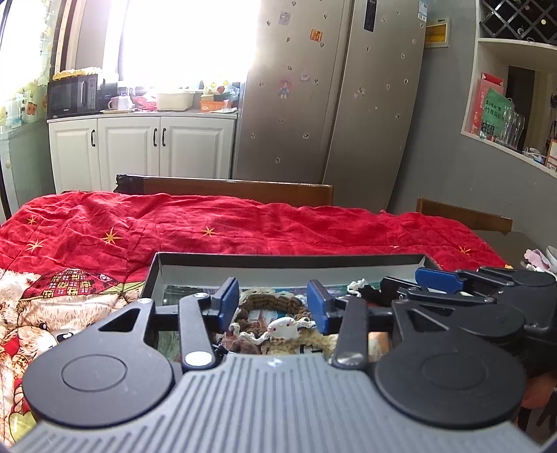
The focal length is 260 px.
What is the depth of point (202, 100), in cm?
150.8
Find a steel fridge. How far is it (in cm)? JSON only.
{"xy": [331, 87], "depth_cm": 110.9}
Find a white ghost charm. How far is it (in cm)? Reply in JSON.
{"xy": [283, 328], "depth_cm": 18.7}
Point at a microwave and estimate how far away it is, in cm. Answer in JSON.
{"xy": [78, 95], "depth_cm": 116.2}
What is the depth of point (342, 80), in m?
1.10
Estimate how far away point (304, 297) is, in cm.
24.1
